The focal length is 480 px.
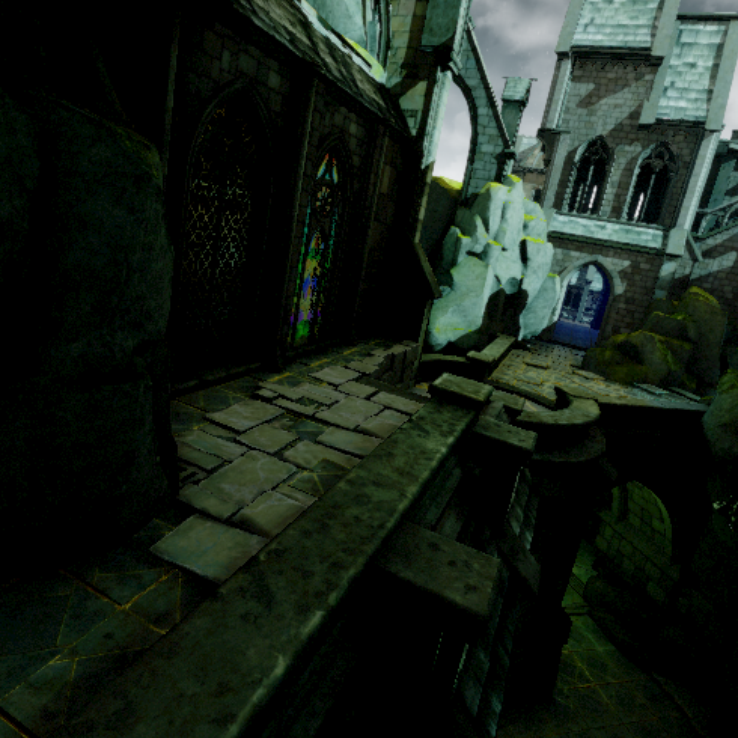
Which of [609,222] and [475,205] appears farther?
[609,222]

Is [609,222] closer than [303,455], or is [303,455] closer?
[303,455]

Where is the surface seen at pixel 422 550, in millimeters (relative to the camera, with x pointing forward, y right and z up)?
(4829, 520, -1754)

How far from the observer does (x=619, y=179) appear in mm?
26058

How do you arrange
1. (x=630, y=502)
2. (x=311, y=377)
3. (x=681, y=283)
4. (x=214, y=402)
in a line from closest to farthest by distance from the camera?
(x=214, y=402) → (x=311, y=377) → (x=630, y=502) → (x=681, y=283)

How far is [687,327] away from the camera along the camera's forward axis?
2278 cm

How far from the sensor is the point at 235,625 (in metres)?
3.05

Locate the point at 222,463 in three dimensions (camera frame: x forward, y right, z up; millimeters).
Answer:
(6123, -1830, -1159)

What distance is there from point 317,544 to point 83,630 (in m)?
1.76

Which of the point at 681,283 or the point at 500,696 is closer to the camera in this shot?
the point at 500,696

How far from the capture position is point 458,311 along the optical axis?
2290 cm

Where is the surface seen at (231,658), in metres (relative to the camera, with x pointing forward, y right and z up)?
(2.84, -0.77, -1.62)

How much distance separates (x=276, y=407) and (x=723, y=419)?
45.1 ft

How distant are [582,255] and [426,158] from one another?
17.1 meters

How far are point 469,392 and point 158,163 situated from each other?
5.42m

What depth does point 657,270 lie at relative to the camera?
2564 centimetres

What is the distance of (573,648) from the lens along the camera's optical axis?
670 inches

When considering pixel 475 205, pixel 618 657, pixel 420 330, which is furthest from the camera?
pixel 475 205

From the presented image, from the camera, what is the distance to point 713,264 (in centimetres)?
2573

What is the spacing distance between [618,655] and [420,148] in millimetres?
17872

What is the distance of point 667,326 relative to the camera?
23.0m

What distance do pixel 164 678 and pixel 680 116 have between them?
103 feet

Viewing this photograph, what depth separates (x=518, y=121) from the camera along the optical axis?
76.8ft
